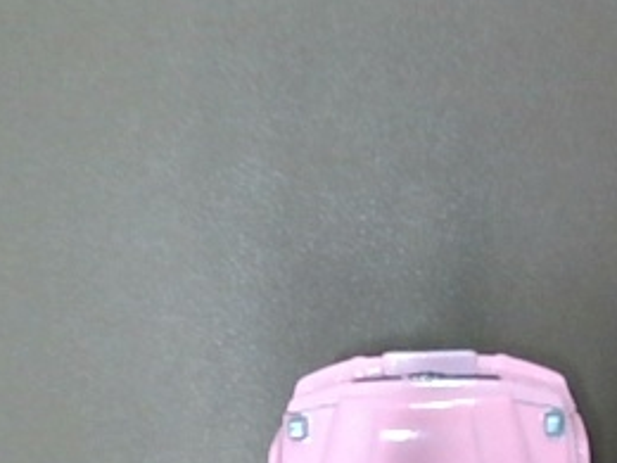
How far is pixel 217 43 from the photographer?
0.182 m

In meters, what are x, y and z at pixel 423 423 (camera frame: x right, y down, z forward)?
(0.017, 0.029, 0.136)

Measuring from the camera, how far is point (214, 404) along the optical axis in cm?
17.2

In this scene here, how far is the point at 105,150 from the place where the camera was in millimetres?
183

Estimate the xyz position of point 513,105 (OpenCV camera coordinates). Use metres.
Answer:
(0.038, -0.023, 0.169)

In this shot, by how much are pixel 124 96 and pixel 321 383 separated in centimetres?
7.0

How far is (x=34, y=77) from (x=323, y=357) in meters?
0.075

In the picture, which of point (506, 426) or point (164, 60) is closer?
point (506, 426)

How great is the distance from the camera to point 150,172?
0.181 meters

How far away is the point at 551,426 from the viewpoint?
5.34 inches

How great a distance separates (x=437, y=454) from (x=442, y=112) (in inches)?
2.62

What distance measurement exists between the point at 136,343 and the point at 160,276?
13 millimetres

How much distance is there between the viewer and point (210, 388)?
17.3 centimetres

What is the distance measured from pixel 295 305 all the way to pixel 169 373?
0.026 metres

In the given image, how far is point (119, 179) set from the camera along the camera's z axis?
7.15 inches

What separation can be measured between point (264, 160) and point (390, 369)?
2.01 inches

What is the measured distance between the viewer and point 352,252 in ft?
0.562

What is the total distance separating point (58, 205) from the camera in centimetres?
18.3

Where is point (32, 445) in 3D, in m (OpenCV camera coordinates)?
(-0.050, 0.040, 0.178)
